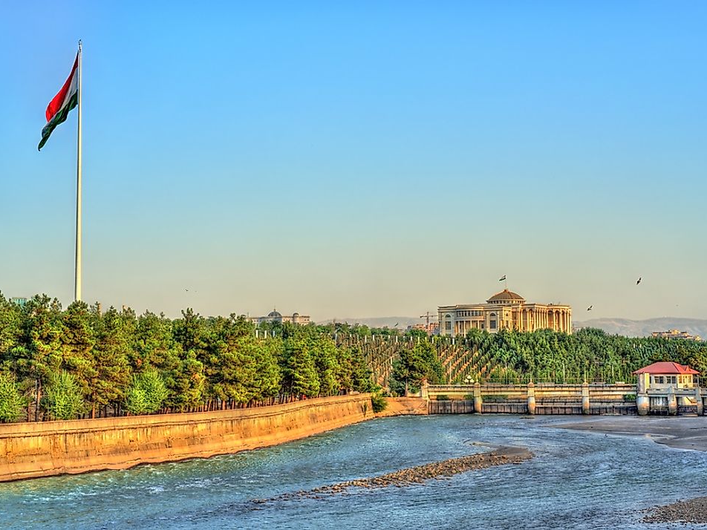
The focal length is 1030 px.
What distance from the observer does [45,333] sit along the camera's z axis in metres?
74.9

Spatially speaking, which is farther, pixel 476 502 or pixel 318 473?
pixel 318 473

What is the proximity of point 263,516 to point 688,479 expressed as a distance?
1298 inches

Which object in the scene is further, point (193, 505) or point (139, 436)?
point (139, 436)

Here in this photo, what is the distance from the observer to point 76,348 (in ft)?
254

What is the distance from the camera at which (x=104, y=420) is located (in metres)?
72.2

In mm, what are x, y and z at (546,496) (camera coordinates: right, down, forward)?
(12205, 14696, 65190)

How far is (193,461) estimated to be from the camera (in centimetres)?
7770

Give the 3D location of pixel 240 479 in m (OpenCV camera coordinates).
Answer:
(-7.65, 14.63, 70.38)

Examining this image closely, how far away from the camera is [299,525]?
55178mm

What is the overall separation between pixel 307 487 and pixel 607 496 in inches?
763

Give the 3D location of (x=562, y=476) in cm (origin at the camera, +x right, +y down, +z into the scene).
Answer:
(1525, 1541, 7508)

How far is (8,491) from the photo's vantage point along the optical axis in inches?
2387

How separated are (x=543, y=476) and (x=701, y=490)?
11502 millimetres

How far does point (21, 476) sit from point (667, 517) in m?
38.8

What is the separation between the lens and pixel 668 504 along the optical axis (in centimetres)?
6230

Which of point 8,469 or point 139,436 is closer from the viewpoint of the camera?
point 8,469

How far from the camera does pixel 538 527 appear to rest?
2163 inches

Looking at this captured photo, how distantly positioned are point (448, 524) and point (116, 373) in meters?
33.6

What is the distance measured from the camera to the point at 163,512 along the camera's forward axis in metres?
57.5

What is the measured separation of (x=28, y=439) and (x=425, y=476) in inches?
1074
